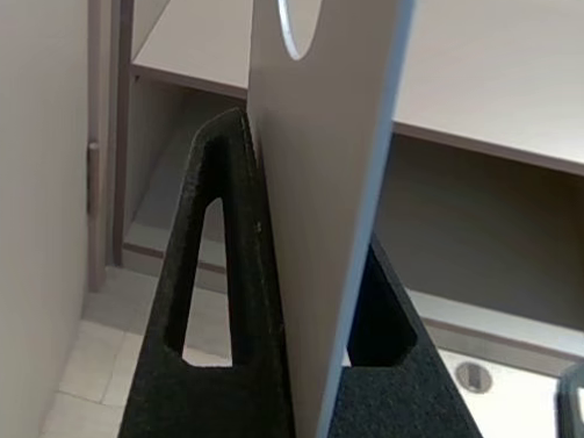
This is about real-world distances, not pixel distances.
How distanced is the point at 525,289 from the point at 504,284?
0.04 meters

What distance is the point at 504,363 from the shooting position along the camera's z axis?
1240 mm

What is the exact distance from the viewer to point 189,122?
1.41 metres

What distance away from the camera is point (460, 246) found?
4.244 feet

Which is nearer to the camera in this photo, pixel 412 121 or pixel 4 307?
pixel 4 307

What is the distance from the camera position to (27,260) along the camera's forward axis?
776 millimetres

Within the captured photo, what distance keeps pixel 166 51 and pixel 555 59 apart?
0.61m

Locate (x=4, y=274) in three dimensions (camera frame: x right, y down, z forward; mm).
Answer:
(-280, 55, 704)

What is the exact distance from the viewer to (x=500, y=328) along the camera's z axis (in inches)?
48.54

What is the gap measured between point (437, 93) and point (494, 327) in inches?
15.55

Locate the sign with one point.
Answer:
(338, 88)

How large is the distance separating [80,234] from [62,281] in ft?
0.28

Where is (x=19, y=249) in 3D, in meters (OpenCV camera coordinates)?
(-0.279, 0.032, 0.741)

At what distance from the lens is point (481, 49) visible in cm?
117.5

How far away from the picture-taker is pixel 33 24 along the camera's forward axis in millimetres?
650

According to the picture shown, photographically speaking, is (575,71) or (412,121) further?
(575,71)

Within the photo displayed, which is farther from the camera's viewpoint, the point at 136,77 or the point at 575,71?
the point at 575,71

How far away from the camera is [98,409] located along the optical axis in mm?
1072
